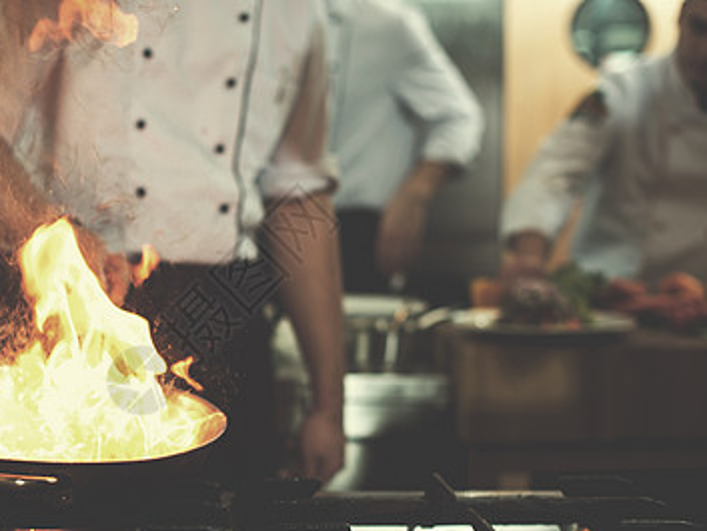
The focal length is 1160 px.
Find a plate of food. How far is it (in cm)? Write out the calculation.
Position in the image: (547, 309)
Opposite edges: (453, 315), (629, 315)
Size in the image = 629 - 453 = 176 px
Real size ~ 27.7 cm
Distance from the camera = focal length * real size / size in the image = 1160 * 27.7 / 176 = 182.6 cm
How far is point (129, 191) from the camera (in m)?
1.329
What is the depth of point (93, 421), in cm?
109.0
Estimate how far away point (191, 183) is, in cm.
134.5
